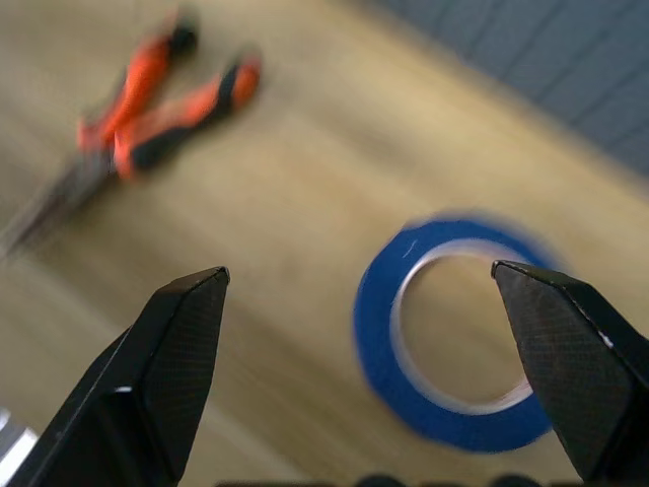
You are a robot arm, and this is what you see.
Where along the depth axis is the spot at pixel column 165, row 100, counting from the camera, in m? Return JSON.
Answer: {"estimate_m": 0.213}
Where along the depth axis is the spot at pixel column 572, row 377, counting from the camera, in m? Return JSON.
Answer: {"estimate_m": 0.073}
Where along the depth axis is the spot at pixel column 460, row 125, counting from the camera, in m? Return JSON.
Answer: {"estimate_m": 0.236}
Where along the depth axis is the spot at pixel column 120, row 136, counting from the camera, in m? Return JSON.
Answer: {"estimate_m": 0.198}
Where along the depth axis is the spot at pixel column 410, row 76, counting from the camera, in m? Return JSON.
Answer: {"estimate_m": 0.241}
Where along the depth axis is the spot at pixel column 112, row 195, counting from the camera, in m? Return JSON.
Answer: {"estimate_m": 0.196}
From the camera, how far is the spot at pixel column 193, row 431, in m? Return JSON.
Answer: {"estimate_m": 0.077}
